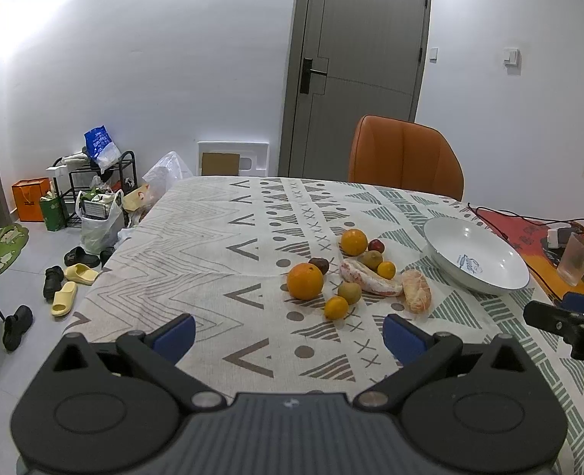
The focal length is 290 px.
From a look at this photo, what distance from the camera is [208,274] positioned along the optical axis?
0.333 meters

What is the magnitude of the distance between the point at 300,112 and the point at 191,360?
173.7cm

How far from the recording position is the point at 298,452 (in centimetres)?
4.2

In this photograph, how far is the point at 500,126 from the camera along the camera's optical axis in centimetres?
97.4

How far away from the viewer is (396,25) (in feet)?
4.627

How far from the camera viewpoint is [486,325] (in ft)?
0.973

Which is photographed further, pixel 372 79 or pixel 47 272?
pixel 372 79

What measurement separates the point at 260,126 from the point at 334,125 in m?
0.477

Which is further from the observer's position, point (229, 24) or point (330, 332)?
point (229, 24)

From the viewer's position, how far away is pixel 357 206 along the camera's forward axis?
21.68 inches

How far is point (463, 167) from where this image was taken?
1288 mm

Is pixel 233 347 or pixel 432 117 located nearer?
pixel 233 347

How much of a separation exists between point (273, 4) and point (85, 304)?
1.844 meters

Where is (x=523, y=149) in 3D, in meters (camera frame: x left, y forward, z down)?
(-0.968, 0.850, -0.380)

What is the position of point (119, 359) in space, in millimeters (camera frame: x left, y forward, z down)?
(59, 77, 41)

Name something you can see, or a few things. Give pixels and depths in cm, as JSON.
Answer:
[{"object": "fruits", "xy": [349, 292], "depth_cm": 31.1}, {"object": "oranges", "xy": [304, 280], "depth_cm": 30.7}]

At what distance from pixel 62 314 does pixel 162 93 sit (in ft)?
4.658

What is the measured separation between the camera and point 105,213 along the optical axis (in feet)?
4.676
